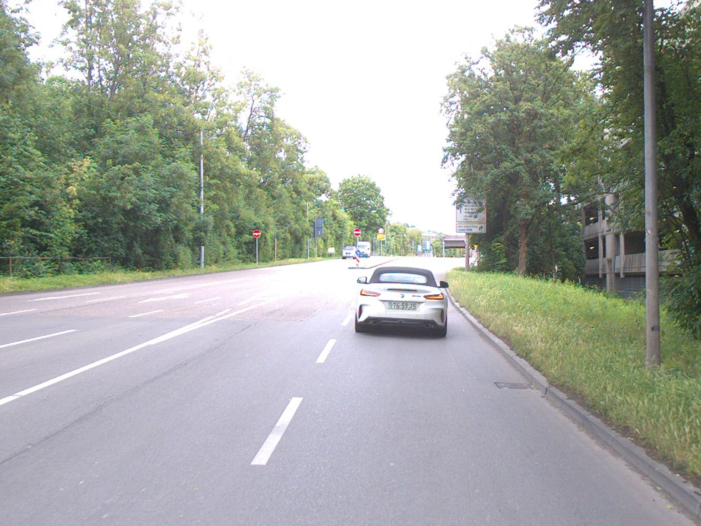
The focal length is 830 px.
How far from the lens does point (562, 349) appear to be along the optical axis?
1182 centimetres

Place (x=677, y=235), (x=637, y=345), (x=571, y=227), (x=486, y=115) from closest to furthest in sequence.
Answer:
(x=637, y=345) < (x=677, y=235) < (x=486, y=115) < (x=571, y=227)

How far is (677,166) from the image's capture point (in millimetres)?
15181

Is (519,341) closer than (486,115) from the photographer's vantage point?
Yes

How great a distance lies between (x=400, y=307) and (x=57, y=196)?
71.6 feet

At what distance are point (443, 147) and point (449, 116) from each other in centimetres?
984

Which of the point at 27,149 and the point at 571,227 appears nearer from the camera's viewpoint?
the point at 27,149

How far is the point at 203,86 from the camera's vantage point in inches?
2006

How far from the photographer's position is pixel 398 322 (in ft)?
51.3

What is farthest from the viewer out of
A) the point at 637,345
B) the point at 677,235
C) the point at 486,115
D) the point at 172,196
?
the point at 486,115

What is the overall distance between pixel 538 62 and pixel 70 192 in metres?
27.1

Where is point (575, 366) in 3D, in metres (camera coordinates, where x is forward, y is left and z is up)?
(9.79, -2.67, -1.17)

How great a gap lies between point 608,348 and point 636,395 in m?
4.86

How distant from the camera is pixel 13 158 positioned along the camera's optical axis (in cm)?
3302

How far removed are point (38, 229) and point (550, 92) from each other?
25942 mm

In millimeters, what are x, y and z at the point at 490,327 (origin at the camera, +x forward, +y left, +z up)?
(17652, -2987, -1306)

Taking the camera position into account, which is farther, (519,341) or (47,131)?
(47,131)

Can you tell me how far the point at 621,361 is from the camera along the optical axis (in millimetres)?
9885

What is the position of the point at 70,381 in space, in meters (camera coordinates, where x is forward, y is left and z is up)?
(10.02, 3.27, -1.32)

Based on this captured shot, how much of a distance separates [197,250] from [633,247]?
31.8 m

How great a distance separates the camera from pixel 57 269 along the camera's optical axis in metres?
34.5

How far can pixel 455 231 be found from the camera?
5252cm

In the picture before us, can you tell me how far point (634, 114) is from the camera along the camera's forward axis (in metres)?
15.8
